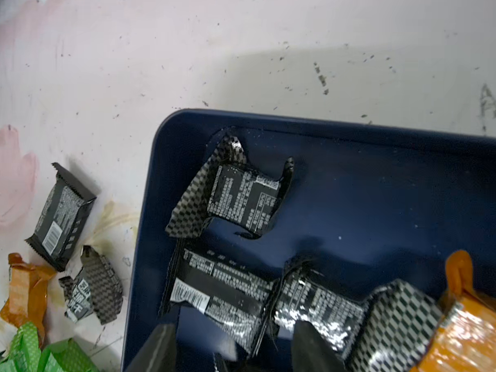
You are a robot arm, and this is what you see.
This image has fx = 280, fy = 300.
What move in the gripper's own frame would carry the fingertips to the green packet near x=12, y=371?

Left by 21.1 centimetres; down by 18.1 centimetres; forward by 9.6 centimetres.

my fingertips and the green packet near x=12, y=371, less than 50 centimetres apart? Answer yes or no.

Yes.

